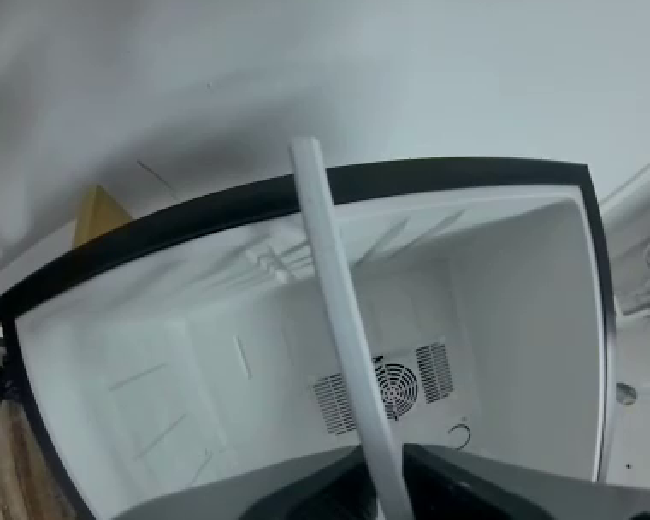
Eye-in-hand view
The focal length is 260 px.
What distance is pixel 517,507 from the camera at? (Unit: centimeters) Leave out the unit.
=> 3.3
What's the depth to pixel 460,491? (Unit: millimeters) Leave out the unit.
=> 48
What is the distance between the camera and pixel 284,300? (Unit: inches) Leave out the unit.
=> 10.5
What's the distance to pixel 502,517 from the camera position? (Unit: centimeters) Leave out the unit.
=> 3.3
